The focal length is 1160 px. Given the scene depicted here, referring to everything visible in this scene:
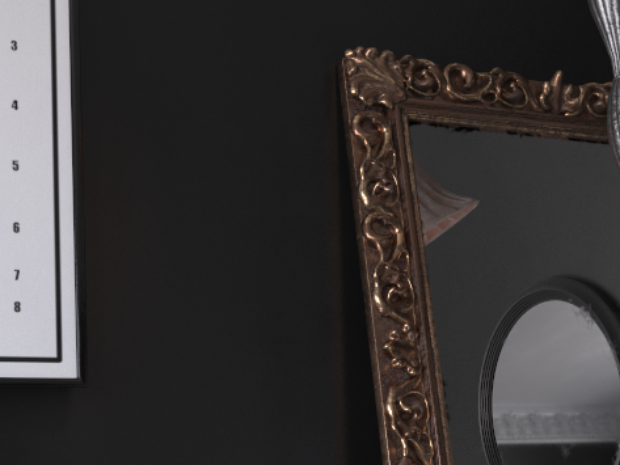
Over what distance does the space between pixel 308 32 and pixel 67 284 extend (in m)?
0.74

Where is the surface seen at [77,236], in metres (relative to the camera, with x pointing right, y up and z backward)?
(-0.39, -0.01, -1.95)

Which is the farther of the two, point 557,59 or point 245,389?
point 557,59

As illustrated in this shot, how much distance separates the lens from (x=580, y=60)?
2.62 metres

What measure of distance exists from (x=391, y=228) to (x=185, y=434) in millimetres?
561

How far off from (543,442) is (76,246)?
37.3 inches

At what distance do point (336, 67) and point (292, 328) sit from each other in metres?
0.54

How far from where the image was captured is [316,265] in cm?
220

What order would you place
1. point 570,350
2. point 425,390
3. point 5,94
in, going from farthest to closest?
point 570,350
point 425,390
point 5,94

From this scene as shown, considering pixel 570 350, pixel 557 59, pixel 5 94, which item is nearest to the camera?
pixel 5 94

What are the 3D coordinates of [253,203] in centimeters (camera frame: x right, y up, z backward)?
(-11, 5, -218)

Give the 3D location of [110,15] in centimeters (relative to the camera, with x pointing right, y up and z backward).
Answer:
(-37, 40, -216)

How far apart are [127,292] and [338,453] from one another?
49cm

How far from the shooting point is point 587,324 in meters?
2.34

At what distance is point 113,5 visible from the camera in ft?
7.10

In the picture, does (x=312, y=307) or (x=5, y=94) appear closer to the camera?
(x=5, y=94)

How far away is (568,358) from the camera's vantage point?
2.29 metres

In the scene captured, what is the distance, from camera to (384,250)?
220cm

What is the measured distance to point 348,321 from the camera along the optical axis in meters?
2.20

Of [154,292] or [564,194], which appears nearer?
[154,292]

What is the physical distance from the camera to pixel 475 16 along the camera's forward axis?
2522mm

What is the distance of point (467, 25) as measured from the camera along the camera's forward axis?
2.51 m

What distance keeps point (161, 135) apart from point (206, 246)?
0.72ft
